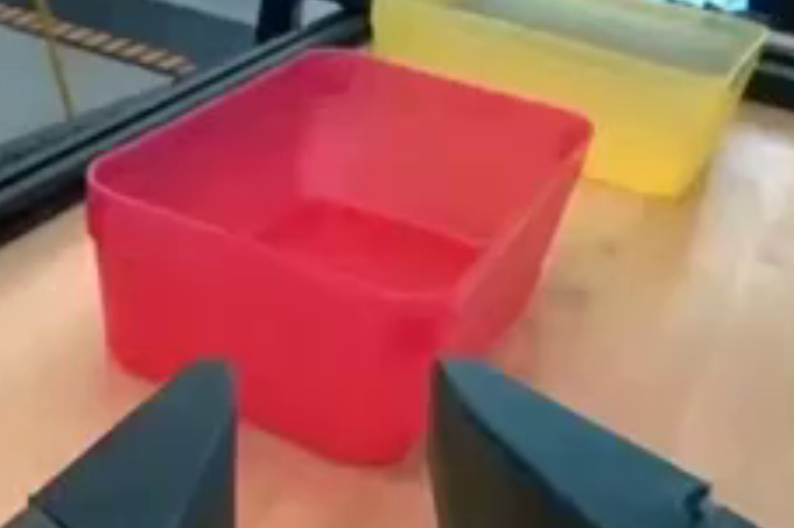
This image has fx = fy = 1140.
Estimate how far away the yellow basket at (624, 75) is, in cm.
55.6
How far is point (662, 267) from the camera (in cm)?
48.6
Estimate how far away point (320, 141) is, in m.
0.50
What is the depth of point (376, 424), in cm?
33.9
